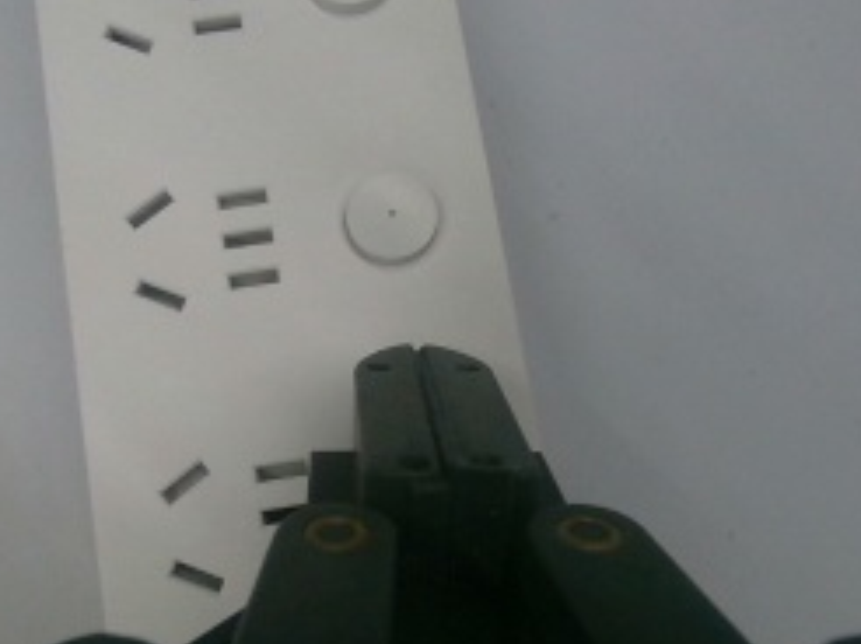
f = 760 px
Is the round button at (x=390, y=215) too wide for the fingers, given they open to 33mm? (yes/no) Answer: no
Keeping the round button at (x=390, y=215) where it is, which way must the power strip at (x=260, y=134) be moved to reach it, right or left? Answer: right
